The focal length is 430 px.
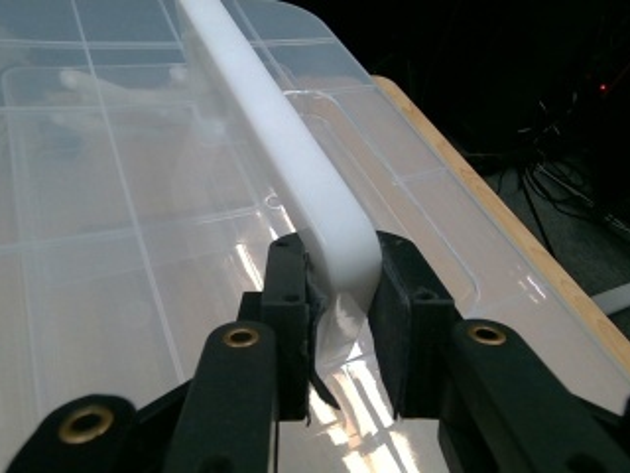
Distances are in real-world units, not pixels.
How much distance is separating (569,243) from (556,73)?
1.888 feet

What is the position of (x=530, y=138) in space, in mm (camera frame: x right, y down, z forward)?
(804, -364, 1612)

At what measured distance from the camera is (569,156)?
73.07 inches

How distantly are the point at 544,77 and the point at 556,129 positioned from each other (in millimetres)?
428

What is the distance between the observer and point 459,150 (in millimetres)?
1666

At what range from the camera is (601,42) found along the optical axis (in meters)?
1.481

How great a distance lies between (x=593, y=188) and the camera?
1645 mm

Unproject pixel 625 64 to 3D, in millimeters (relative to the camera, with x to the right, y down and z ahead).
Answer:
(1153, -641, 1613)

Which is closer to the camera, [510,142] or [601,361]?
[601,361]

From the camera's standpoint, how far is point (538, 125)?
158.5 centimetres

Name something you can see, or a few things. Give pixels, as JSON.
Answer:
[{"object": "white handle", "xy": [282, 138]}]

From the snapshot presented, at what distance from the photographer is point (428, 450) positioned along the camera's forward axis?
0.279 metres

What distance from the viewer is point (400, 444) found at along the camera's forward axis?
0.278 m

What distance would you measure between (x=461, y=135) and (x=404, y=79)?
340mm

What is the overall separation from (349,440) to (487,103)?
4.887 ft

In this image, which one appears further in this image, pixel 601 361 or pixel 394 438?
pixel 601 361

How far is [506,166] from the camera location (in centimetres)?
165.3
